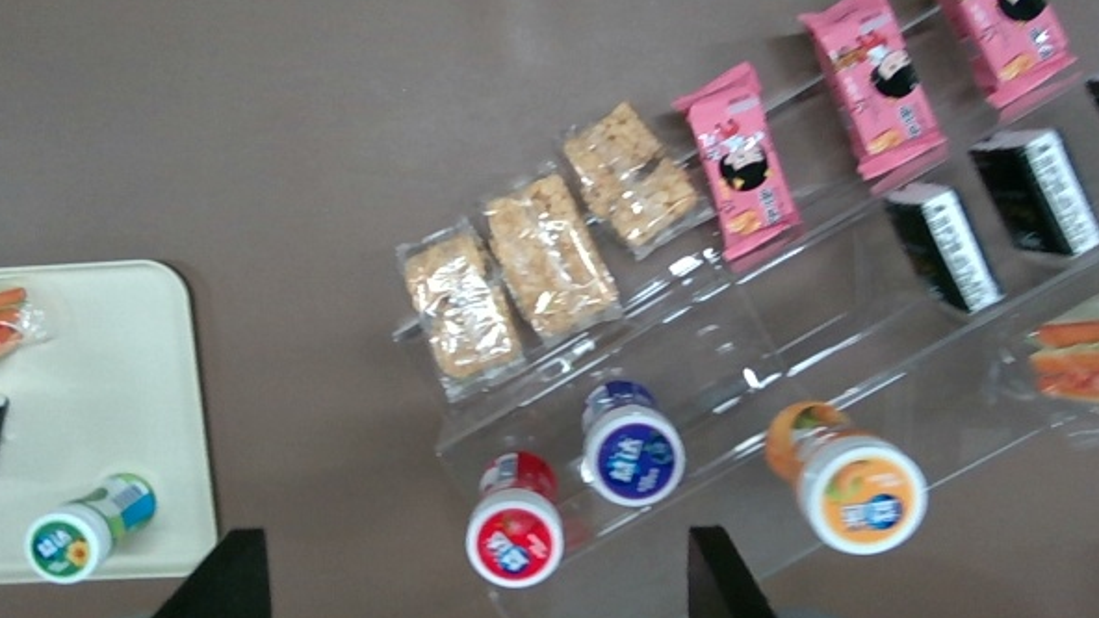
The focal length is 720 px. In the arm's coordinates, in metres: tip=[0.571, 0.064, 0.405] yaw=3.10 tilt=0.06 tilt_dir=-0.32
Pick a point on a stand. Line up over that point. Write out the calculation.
Stand: at (743, 381)
Spot straight below the gripper: (546, 305)
Error right in the image ≈ 0.150 m
Error up in the image ≈ -0.068 m
Image right, in the arm's axes = (cos(yaw), sin(yaw)) = (cos(3.10), sin(3.10)) = (-0.999, 0.042)
Image up, in the arm's axes = (-sin(yaw), cos(yaw)) = (-0.042, -0.999)
Move = error right · image right + error up · image up = 0.150 · (-0.999, 0.042) + (-0.068) · (-0.042, -0.999) = (-0.147, 0.074) m
Target = tip + move = (0.571, 0.064) + (-0.147, 0.074) = (0.424, 0.138) m
Length of the move = √((-0.147)² + 0.074²) = 0.165 m
Lined up before moving (within 0.02 m)? 0.165 ≥ 0.02, so no
